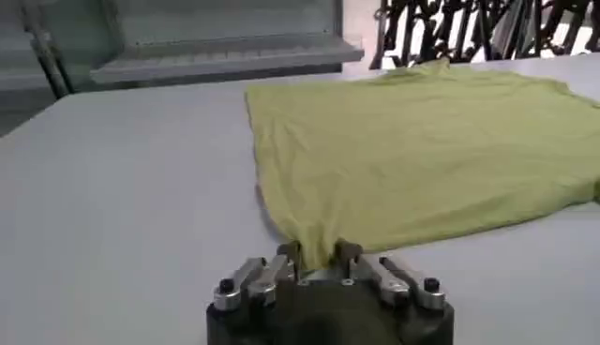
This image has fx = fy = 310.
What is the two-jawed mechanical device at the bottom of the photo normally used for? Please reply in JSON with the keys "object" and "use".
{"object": "robotic gripper", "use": "grasping and holding objects"}
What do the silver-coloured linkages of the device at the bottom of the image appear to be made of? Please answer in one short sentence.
They appear to be made of metal.
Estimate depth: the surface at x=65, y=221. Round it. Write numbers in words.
Twenty-six centimetres
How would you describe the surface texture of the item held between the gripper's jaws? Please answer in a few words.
Soft and slightly wrinkled
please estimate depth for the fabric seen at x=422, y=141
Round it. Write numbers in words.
Thirty-six centimetres
